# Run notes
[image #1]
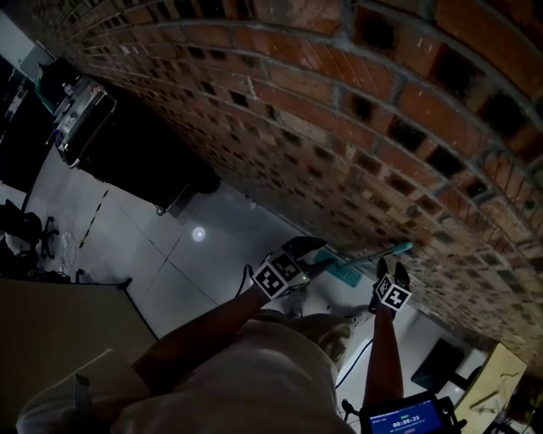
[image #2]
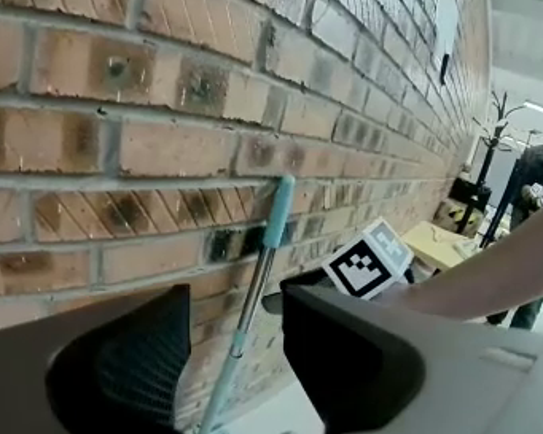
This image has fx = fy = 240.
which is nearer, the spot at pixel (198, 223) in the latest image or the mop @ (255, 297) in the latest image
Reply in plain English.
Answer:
Weighing the spot at pixel (198, 223) in the latest image against the mop @ (255, 297) in the latest image for camera distance, the nearer is the spot at pixel (198, 223) in the latest image.
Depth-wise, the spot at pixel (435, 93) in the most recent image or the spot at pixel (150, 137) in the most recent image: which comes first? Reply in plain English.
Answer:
Between the spot at pixel (435, 93) in the most recent image and the spot at pixel (150, 137) in the most recent image, the one that comes first in depth is the spot at pixel (150, 137) in the most recent image.
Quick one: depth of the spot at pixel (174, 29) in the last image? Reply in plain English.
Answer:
Judging by eye, the spot at pixel (174, 29) in the last image is 14.2cm from the camera.
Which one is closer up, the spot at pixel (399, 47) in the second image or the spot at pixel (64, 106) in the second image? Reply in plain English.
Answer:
Out of the spot at pixel (399, 47) in the second image and the spot at pixel (64, 106) in the second image, closest to the camera is the spot at pixel (64, 106) in the second image.
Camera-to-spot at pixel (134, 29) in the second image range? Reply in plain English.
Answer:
The camera is separated from the spot at pixel (134, 29) in the second image by 12.3cm.
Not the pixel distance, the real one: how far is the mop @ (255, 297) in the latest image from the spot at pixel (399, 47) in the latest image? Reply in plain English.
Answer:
The distance from the mop @ (255, 297) in the latest image to the spot at pixel (399, 47) in the latest image is 53.2cm.
